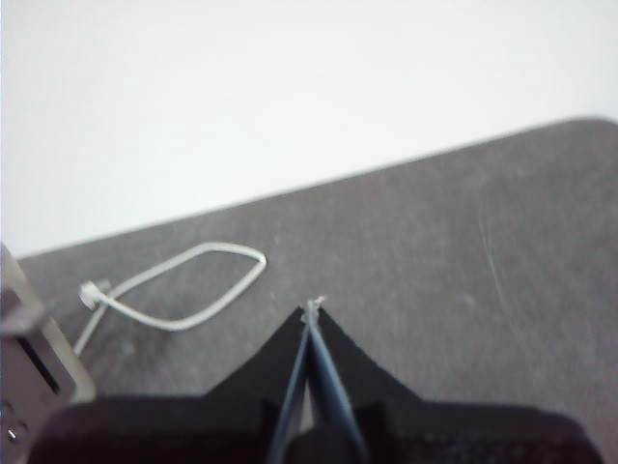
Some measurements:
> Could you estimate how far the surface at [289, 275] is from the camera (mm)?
roughly 534mm
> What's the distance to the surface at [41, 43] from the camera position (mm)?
roughly 670mm
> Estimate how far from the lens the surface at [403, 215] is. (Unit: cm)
roughly 59.5cm
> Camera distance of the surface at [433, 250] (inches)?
roughly 19.6in
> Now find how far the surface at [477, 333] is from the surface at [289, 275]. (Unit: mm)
roughly 239mm
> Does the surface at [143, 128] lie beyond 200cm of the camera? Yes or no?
no
